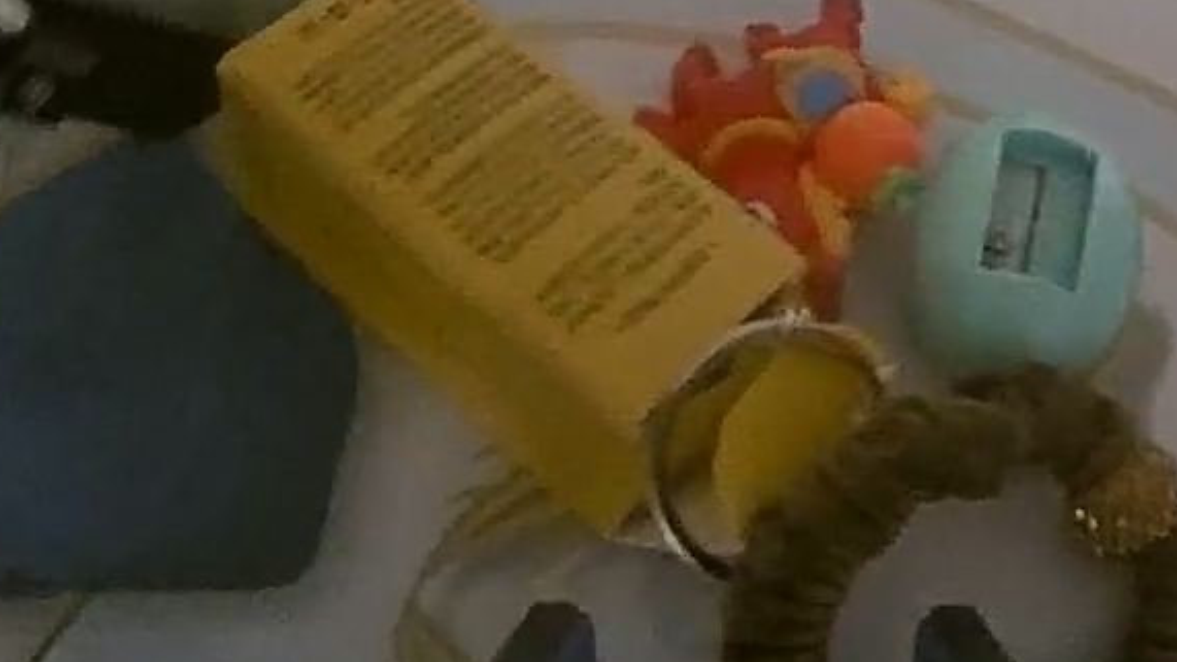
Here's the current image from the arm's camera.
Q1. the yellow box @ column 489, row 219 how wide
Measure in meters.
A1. 0.040

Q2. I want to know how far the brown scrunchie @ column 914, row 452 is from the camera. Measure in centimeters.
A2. 16.2

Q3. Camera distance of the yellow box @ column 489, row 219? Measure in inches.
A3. 6.8

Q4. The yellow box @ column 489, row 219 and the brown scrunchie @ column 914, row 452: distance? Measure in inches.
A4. 2.1

